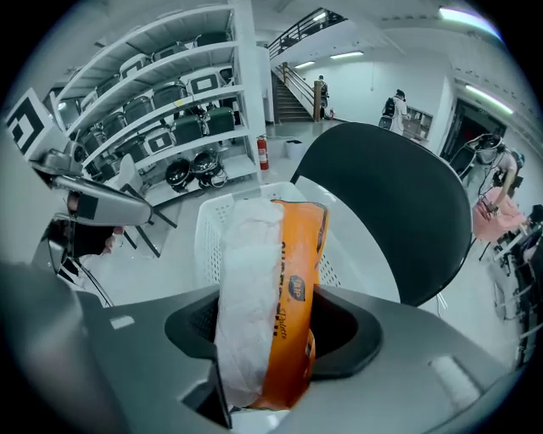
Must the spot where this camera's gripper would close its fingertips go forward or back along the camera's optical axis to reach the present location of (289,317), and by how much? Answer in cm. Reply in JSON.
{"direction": "back", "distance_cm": 4.3}

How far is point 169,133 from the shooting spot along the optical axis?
91.5 centimetres

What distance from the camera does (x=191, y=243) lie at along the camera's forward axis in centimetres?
100.4

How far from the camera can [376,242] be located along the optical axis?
0.20 m

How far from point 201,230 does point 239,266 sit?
0.790ft

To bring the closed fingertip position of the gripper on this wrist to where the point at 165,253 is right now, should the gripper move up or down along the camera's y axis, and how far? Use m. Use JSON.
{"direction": "down", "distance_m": 0.246}

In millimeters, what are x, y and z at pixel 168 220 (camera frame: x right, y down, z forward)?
(-967, 2, 1009)

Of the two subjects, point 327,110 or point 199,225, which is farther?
point 327,110

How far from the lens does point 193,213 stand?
1242 mm

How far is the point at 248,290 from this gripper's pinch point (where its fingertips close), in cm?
4.7

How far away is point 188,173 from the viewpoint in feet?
4.15

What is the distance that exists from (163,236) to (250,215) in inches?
57.91

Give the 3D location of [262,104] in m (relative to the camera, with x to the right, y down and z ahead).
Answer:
(-0.108, -1.357, 1.195)

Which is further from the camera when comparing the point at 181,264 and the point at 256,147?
the point at 256,147

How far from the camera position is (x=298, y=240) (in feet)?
0.25

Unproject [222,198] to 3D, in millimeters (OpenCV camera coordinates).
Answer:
(-129, -57, 321)

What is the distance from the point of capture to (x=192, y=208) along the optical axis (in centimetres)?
129.0

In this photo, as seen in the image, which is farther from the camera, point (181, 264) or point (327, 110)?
point (327, 110)

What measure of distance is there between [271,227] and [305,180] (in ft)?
1.11

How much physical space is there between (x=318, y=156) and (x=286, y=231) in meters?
0.32

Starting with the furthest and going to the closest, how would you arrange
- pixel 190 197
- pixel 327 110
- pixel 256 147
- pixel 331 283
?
pixel 327 110
pixel 190 197
pixel 256 147
pixel 331 283

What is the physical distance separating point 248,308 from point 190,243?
1.18 m

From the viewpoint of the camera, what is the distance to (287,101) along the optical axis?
311.4 centimetres

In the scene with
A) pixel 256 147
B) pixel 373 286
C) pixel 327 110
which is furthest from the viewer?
pixel 327 110

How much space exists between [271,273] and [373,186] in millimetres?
253

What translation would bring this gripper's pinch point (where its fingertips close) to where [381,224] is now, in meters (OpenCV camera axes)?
(0.204, -0.047, 0.083)

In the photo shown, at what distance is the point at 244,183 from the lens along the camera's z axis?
1511 millimetres
